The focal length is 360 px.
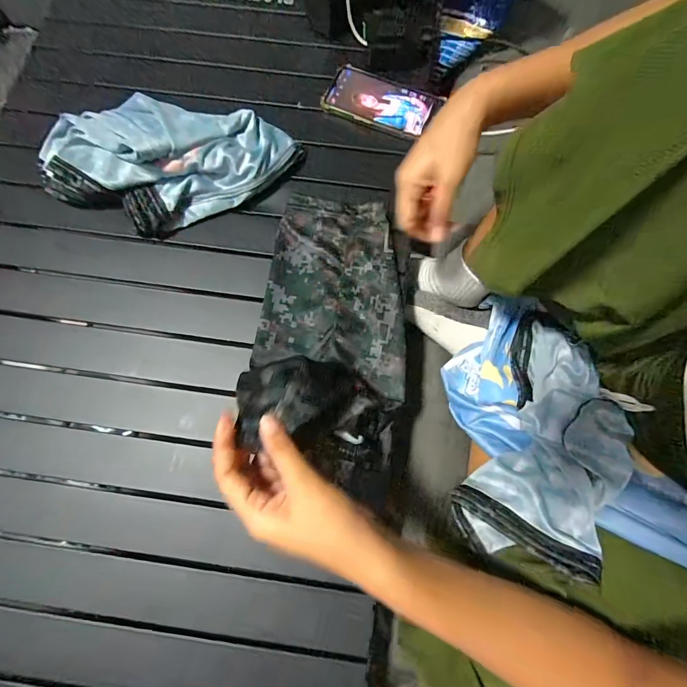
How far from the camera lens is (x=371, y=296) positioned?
439mm

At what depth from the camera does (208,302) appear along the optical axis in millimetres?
447

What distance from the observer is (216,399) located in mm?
419

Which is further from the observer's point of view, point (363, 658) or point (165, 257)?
point (165, 257)

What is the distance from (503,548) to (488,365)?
0.195 meters

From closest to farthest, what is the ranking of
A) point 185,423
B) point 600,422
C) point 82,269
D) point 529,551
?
point 529,551, point 600,422, point 185,423, point 82,269

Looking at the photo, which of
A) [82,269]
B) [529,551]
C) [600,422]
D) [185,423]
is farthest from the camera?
[82,269]

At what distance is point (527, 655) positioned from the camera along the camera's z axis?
0.769ft

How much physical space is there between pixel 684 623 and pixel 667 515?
187 millimetres

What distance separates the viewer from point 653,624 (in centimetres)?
41.1

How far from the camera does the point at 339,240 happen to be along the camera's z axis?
45.2cm

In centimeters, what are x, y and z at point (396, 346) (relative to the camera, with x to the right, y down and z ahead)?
(6.2, 0.3, 42.5)

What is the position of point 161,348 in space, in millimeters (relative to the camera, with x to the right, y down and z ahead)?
(-215, 6, 431)

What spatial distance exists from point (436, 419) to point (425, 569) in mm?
283

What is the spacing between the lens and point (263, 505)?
9.43 inches

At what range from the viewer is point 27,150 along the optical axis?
497 millimetres

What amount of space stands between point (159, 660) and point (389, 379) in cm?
34.3

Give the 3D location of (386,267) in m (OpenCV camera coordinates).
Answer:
(0.053, -0.092, 0.443)

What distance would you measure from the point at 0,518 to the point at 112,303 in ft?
0.824

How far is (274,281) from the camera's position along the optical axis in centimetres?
44.5

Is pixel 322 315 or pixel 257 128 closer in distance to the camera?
pixel 322 315

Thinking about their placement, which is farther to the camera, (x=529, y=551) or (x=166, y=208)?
(x=166, y=208)

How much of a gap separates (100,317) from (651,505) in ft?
2.011
